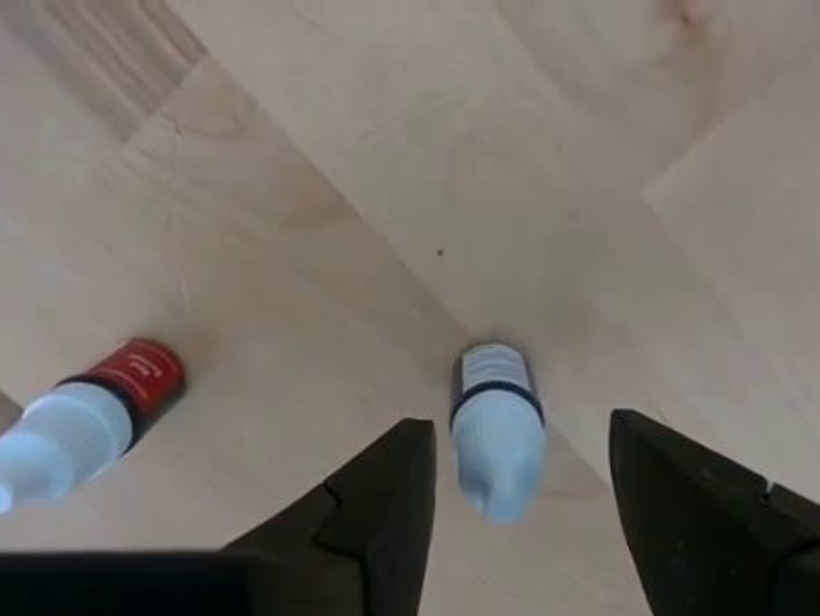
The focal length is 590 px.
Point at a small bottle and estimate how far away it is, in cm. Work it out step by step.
Position in the image: (77, 429)
Opposite edges: (50, 392), (105, 469)
Size in the image = √((105 - 50)² + (469 - 392)²) = 95 px
Actual size ≈ 1.7 cm
Depth = focal length × actual size / size in the image = 590 × 1.7 / 95 = 10.6 cm
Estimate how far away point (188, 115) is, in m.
0.115
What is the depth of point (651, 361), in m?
0.133
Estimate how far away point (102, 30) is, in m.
0.110
